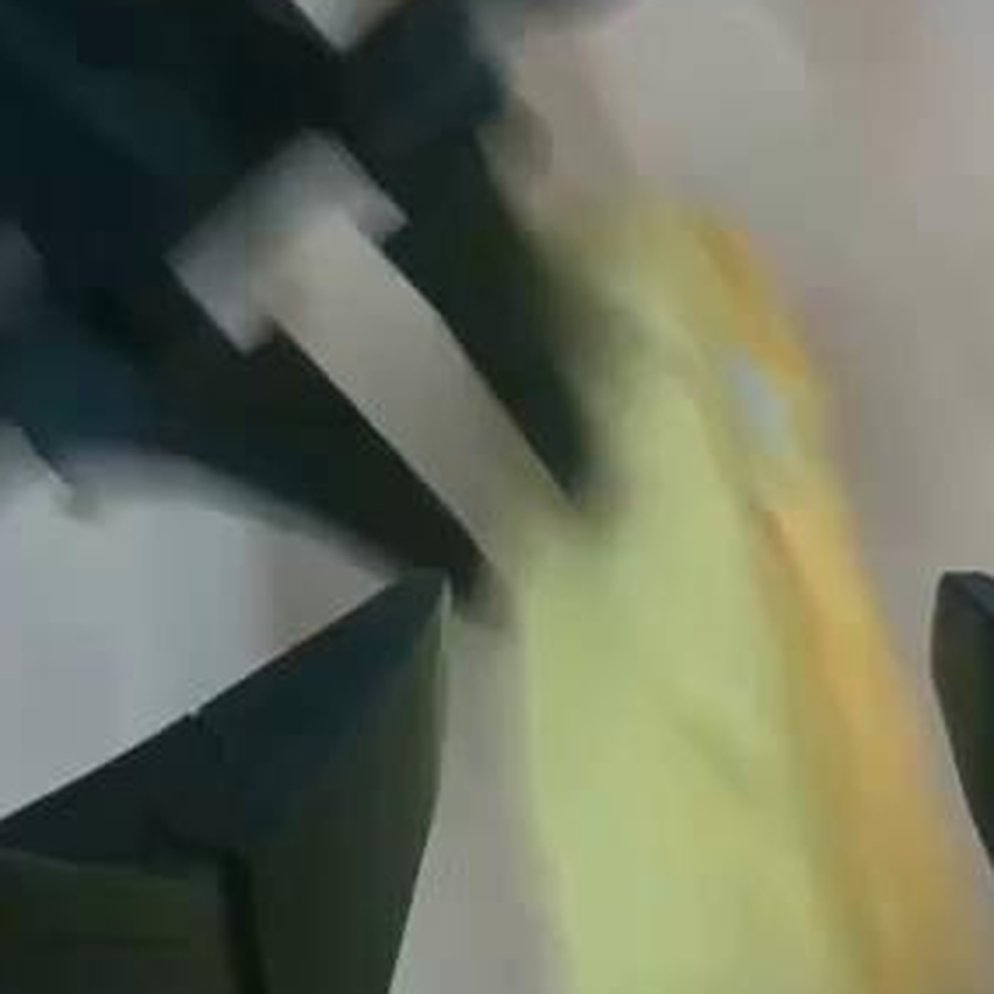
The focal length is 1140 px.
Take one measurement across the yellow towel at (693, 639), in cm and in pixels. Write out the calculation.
True span ~ 5.9 cm
Edges: (526, 670), (878, 606)
Apparent span = sqrt((878 - 526)**2 + (670 - 606)**2) = 358 px
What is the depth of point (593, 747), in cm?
18.2
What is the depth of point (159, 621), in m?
0.24
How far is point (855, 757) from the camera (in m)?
0.17
